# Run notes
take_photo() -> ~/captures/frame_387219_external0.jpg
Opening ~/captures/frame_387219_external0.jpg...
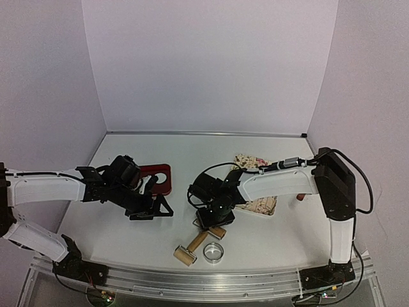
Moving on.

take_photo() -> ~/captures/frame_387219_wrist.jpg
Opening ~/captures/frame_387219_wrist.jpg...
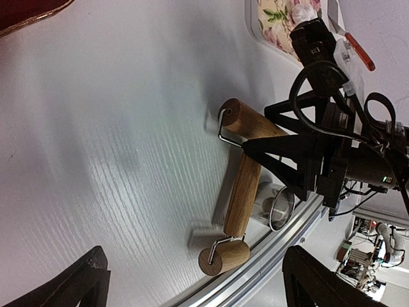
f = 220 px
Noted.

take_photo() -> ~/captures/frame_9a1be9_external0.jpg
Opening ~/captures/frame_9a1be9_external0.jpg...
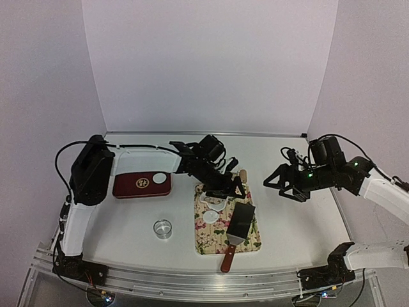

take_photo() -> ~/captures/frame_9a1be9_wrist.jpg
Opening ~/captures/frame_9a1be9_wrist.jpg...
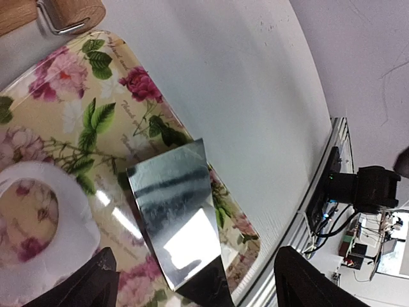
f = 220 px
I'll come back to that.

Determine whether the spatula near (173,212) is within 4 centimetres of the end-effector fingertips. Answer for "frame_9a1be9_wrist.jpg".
No

